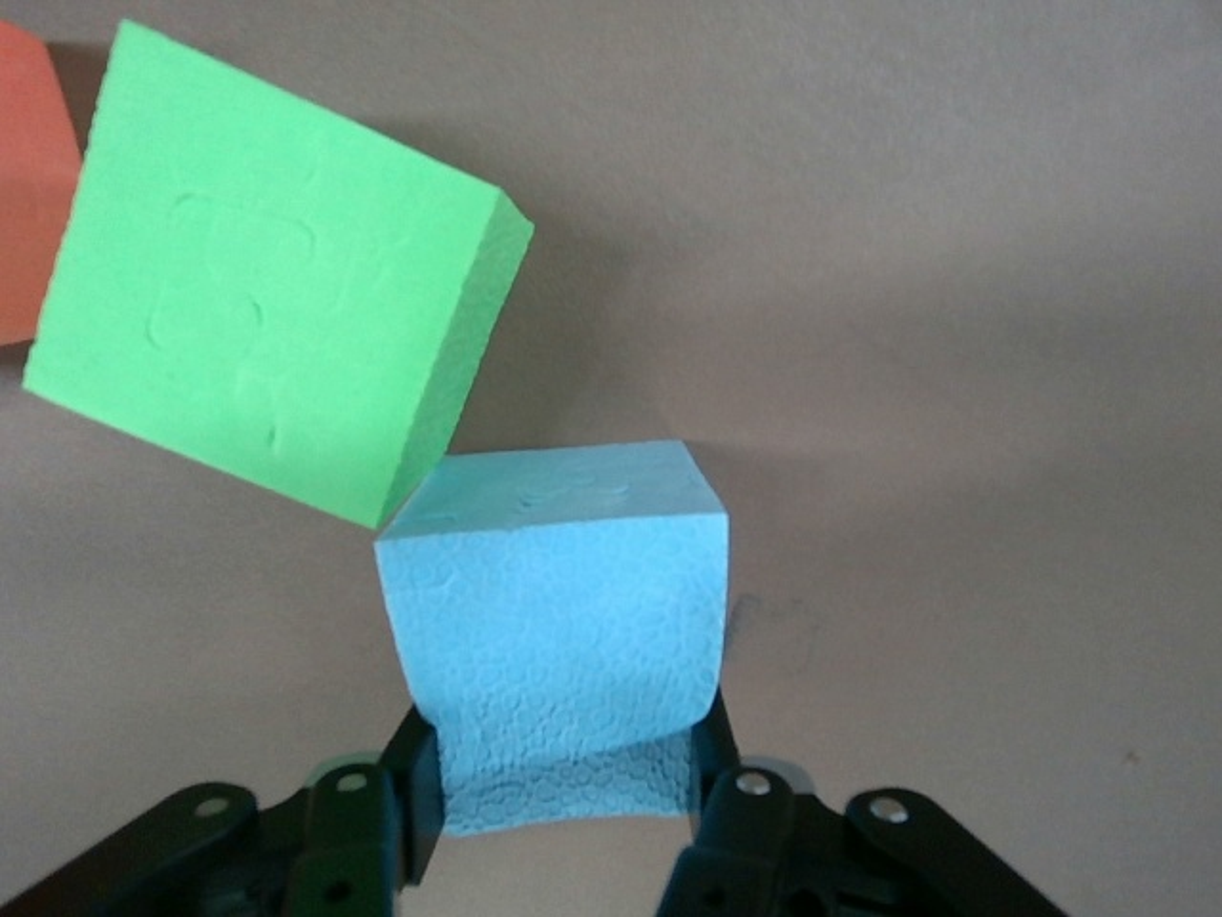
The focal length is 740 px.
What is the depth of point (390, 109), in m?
0.164
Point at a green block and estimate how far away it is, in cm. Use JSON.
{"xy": [277, 295], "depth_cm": 11.5}
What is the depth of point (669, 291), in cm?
17.4
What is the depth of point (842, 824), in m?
0.111
